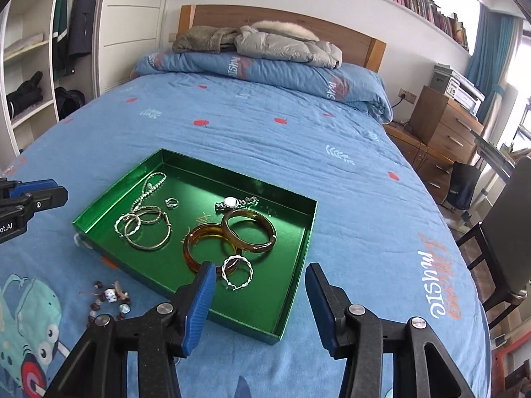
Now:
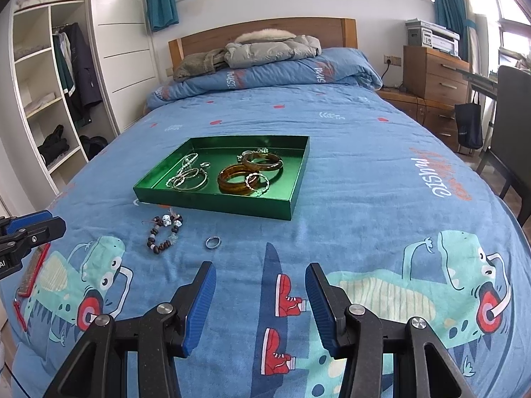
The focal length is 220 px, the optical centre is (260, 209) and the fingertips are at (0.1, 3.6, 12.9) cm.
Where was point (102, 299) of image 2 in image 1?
[44, 374]
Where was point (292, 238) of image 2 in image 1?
[271, 373]
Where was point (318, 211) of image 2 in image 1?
[307, 337]
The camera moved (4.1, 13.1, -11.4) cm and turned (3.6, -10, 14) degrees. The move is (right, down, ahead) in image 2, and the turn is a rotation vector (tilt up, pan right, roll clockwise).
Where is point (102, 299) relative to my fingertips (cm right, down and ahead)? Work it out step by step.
Match in image 1: (44, 374)
Lens distortion: too large to triangulate
Depth by eye ≈ 23.6 cm
Right of the camera ≈ -22.8 cm
Down from the camera ≈ 12.9 cm
Offset = (right, down, depth) − fingertips = (-22.8, 12.9, 23.6) − (0.1, 3.6, 12.9) = (-22.9, 9.3, 10.7) cm
If I closed now, would that point be between the fingertips? no
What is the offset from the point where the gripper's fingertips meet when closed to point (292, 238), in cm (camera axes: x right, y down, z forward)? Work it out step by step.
Match in image 1: (271, 373)
Lens distortion: too large to triangulate
Depth by eye ≈ 27.3 cm
Right of the camera = (x − centre x) × depth / focal length = (292 − 260) × 27.3 / 220 = 4.0 cm
Down from the camera = (y − centre y) × depth / focal length = (238 − 209) × 27.3 / 220 = 3.6 cm
Offset = (right, down, depth) − fingertips = (4.0, 3.6, 27.3) − (0.1, 3.6, 12.9) = (3.9, 0.0, 14.4) cm
If I closed now, would that point be between the fingertips? no
